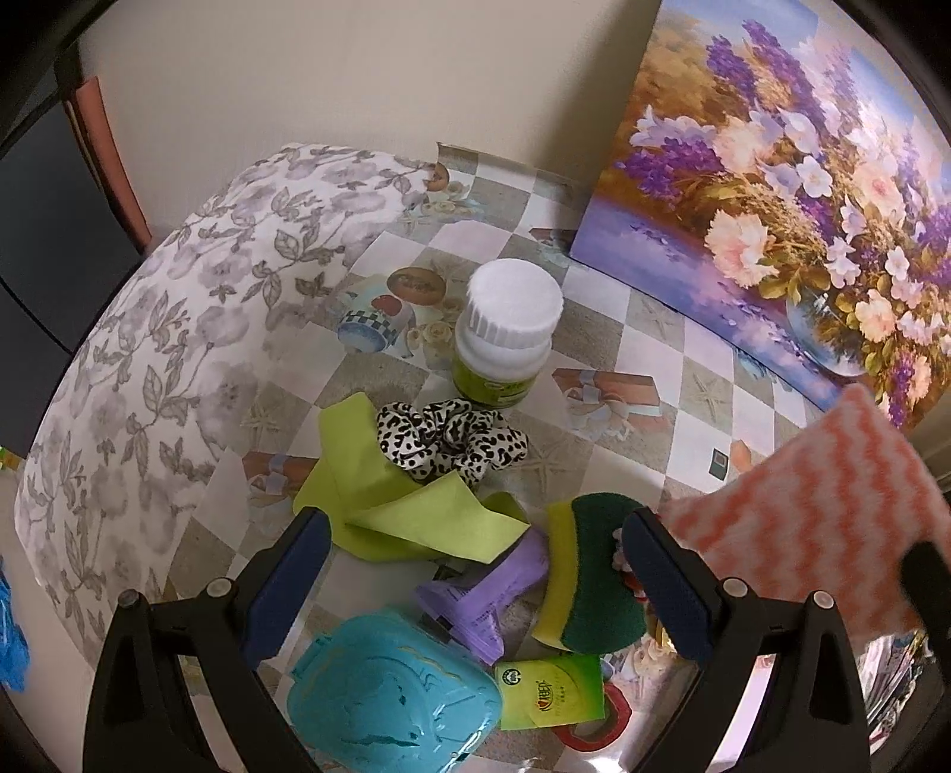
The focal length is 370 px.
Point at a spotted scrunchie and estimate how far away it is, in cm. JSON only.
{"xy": [440, 439], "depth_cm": 22.9}
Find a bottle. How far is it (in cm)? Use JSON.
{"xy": [506, 323], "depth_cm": 17.0}
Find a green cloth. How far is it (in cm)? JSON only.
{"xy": [384, 516], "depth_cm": 19.3}
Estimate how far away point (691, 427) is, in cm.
27.2
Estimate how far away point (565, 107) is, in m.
0.284
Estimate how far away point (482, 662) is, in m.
0.167
